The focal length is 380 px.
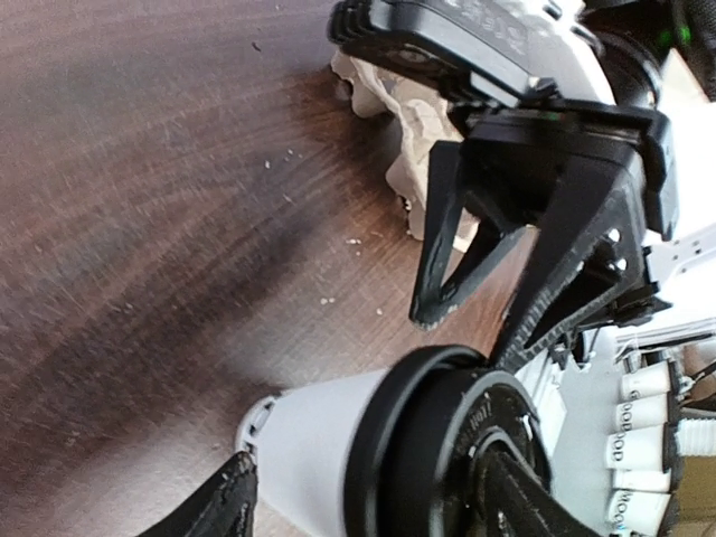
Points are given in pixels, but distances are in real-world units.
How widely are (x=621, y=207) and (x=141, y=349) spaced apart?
19.8 cm

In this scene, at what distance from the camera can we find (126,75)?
16.5 centimetres

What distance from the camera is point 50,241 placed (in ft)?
0.425

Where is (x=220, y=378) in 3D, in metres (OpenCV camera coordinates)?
(-0.073, 0.049, 0.173)

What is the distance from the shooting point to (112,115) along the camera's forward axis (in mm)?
158

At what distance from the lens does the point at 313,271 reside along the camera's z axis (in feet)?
0.736

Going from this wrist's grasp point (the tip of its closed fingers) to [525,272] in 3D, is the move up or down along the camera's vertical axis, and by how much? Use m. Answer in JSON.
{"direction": "up", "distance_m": 0.055}

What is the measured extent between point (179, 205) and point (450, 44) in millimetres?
155

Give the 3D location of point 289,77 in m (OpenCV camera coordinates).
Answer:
(-0.058, -0.148, 0.246)

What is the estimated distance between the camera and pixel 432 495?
75mm

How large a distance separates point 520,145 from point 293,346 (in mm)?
152

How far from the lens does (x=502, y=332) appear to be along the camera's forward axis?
11.9cm

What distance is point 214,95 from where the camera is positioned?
0.202 metres

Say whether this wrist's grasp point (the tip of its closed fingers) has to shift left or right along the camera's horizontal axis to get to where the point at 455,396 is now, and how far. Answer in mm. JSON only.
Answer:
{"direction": "right", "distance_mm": 21}

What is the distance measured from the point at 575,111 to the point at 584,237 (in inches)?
2.01

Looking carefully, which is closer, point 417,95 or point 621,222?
point 621,222

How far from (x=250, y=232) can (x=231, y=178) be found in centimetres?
3.4

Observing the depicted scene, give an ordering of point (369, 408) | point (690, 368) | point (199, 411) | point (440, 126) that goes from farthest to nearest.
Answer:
point (690, 368) > point (440, 126) > point (199, 411) > point (369, 408)

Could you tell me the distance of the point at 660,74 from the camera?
12.0 centimetres

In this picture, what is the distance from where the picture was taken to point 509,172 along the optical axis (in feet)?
0.477

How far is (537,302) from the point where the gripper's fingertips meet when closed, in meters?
0.072

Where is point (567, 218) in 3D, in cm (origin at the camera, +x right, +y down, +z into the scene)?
(6.2, -1.9, 10.5)

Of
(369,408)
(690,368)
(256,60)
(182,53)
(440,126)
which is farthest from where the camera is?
(690,368)

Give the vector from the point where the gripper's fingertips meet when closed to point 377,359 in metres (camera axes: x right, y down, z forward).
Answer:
(0.005, -0.001, 0.149)

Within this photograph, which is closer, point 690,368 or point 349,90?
point 349,90

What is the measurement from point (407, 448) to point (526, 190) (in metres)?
0.119

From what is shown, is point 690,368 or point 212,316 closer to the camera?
point 212,316
